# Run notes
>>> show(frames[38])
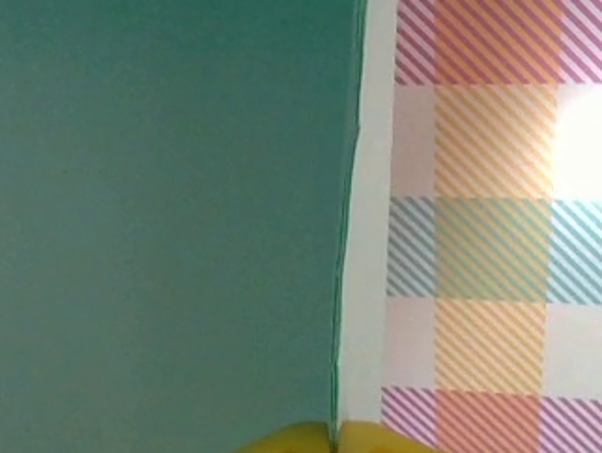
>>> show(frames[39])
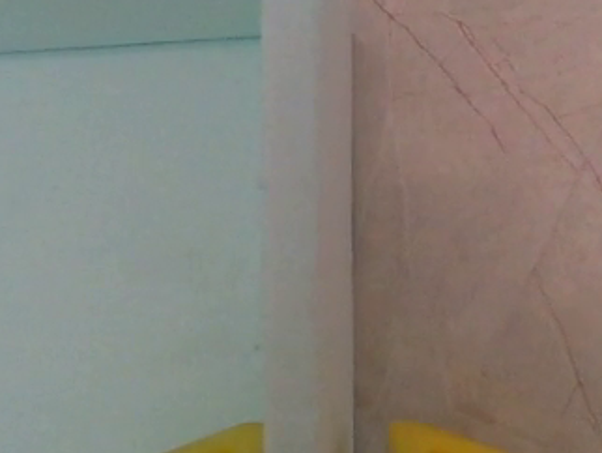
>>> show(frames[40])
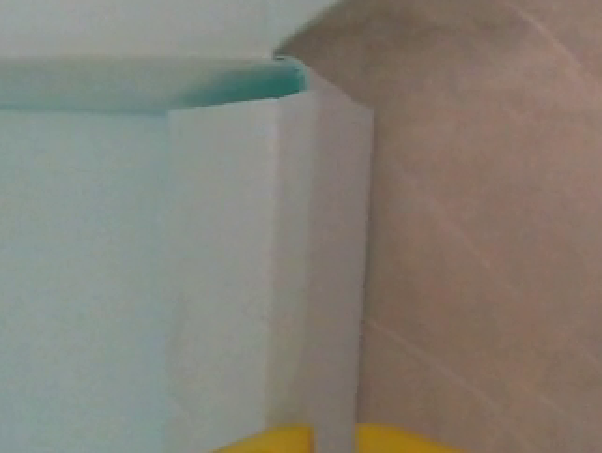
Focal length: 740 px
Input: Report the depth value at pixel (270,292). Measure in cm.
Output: 9.8
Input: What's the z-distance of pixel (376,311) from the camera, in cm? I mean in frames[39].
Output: 11.4
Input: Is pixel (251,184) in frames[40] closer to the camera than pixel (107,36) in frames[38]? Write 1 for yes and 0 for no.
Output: 1
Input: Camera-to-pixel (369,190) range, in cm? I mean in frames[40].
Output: 13.3
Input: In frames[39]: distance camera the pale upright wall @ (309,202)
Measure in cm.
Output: 6.9
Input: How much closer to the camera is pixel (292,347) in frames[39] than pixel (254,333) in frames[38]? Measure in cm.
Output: 5.1
